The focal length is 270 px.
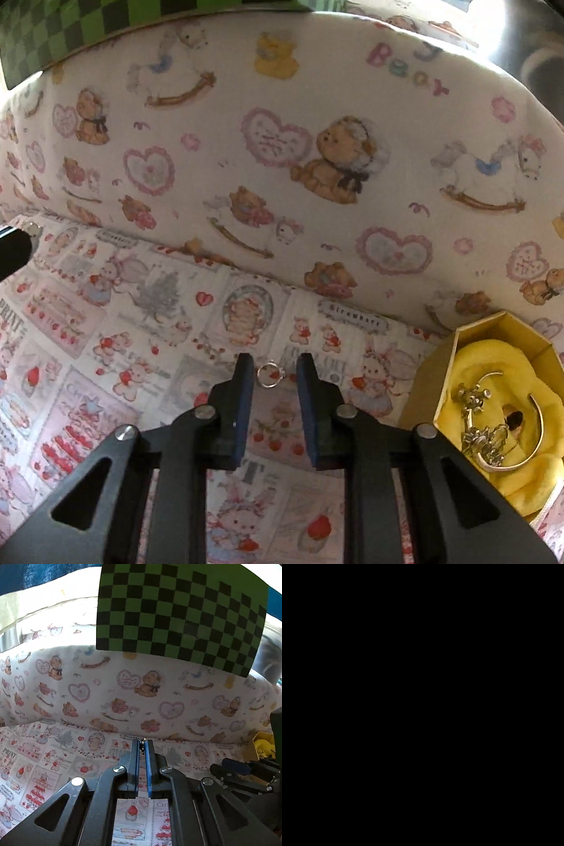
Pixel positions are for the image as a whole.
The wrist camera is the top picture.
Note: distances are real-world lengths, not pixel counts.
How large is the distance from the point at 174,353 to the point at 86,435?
0.070 meters

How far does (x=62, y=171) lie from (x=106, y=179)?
52mm

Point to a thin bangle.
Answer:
(537, 427)

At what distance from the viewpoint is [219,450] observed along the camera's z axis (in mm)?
64

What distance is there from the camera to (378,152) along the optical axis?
0.274 ft

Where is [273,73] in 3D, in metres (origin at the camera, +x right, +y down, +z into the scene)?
(-0.002, -0.071, 0.070)

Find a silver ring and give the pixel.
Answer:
(269, 375)

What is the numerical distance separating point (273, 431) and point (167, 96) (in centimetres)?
15.6

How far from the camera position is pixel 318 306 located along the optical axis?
15.2cm

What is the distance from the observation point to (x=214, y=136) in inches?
3.83

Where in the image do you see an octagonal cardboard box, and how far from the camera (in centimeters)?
(421, 391), 11.2 centimeters

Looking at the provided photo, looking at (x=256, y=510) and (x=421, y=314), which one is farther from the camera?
(x=421, y=314)

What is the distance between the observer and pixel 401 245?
0.111 meters

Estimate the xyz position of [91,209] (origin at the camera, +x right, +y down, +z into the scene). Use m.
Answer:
(-0.143, -0.057, 0.159)

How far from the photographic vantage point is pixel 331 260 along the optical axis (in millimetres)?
134

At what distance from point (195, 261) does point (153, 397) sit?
0.287ft

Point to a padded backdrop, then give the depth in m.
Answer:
(278, 182), 0.108 m

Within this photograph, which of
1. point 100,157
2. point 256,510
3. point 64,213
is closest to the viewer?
point 256,510

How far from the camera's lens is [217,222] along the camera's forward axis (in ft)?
0.457

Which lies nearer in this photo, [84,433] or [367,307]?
[84,433]

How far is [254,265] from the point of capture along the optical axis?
15.7 cm
